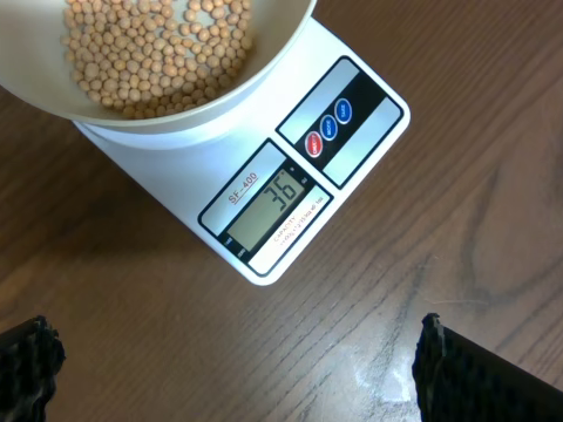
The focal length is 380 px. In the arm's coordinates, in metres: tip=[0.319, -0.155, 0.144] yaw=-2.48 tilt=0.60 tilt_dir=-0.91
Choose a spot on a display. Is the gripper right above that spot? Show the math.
Display: pixel (280, 194)
Where the gripper would land: (239, 296)
Error right in the image: about 0.024 m
Error up in the image: about 0.065 m
Image right, in the arm's axes = (cos(yaw), sin(yaw)) = (cos(-2.48), sin(-2.48)) = (-0.789, -0.614)
Image up, in the arm's axes = (-sin(yaw), cos(yaw)) = (0.614, -0.789)
Move = error right * image right + error up * image up = 0.024 * (-0.789, -0.614) + 0.065 * (0.614, -0.789) = (0.021, -0.066) m
New position = tip + move = (0.319, -0.155) + (0.021, -0.066) = (0.340, -0.221) m
Distance to move = sqrt(0.021^2 + (-0.066)^2) = 0.069 m
Lined up (within 0.02 m)? 0.069 >= 0.02, so no
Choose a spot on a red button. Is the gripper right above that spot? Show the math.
Red button: pixel (314, 145)
Where the gripper would land: (239, 296)
Error right in the image: about 0.046 m
Error up in the image: about 0.096 m
Image right, in the arm's axes = (cos(yaw), sin(yaw)) = (cos(-2.48), sin(-2.48)) = (-0.789, -0.614)
Image up, in the arm's axes = (-sin(yaw), cos(yaw)) = (0.614, -0.789)
Move = error right * image right + error up * image up = 0.046 * (-0.789, -0.614) + 0.096 * (0.614, -0.789) = (0.023, -0.104) m
New position = tip + move = (0.319, -0.155) + (0.023, -0.104) = (0.342, -0.259) m
Distance to move = sqrt(0.023^2 + (-0.104)^2) = 0.107 m
Lined up (within 0.02 m)? 0.107 >= 0.02, so no
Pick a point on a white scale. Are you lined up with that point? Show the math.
White scale: pixel (255, 186)
Where the gripper would land: (239, 296)
Error right in the image: about 0.008 m
Error up in the image: about 0.069 m
Image right, in the arm's axes = (cos(yaw), sin(yaw)) = (cos(-2.48), sin(-2.48)) = (-0.789, -0.614)
Image up, in the arm's axes = (-sin(yaw), cos(yaw)) = (0.614, -0.789)
Move = error right * image right + error up * image up = 0.008 * (-0.789, -0.614) + 0.069 * (0.614, -0.789) = (0.036, -0.059) m
New position = tip + move = (0.319, -0.155) + (0.036, -0.059) = (0.355, -0.214) m
Distance to move = sqrt(0.036^2 + (-0.059)^2) = 0.069 m
Lined up (within 0.02 m)? 0.069 >= 0.02, so no
